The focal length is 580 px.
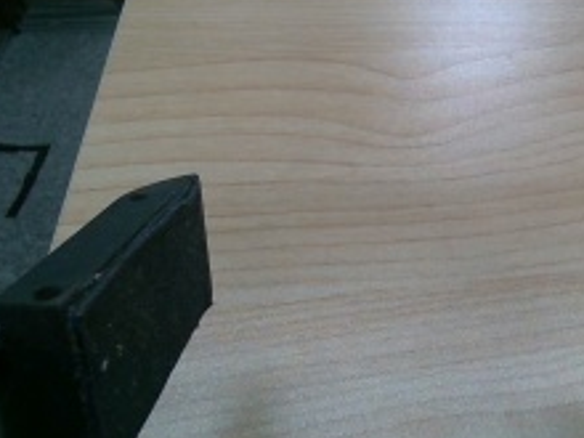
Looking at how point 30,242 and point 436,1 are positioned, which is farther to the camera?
point 30,242

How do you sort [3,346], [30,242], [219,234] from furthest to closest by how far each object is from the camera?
[30,242]
[219,234]
[3,346]

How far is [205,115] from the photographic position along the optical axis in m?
0.172

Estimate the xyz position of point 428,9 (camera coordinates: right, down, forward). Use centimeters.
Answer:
(4.8, -7.4, 19.4)

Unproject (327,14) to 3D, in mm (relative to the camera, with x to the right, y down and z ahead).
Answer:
(13, -71, 197)

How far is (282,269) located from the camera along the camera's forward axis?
5.44 inches

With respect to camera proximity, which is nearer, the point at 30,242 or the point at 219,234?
the point at 219,234

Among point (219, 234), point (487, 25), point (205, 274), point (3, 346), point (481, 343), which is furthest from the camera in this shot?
point (487, 25)

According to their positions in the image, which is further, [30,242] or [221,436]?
[30,242]

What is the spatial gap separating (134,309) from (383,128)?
0.103 m

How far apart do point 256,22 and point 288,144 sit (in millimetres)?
59

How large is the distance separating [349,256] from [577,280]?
5.4 centimetres

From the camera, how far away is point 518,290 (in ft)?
0.416

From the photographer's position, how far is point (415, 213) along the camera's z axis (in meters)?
0.143

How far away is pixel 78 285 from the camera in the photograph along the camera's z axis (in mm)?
70

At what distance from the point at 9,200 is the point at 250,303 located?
4.033 feet

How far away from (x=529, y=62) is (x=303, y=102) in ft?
0.242

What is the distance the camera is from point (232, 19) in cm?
19.9

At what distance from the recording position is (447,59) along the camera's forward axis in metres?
0.178

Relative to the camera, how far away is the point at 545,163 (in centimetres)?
14.8

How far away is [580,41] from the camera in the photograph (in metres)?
0.178

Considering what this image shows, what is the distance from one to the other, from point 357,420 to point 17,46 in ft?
5.413

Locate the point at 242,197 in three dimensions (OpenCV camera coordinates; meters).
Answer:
(-0.012, -0.006, 0.153)
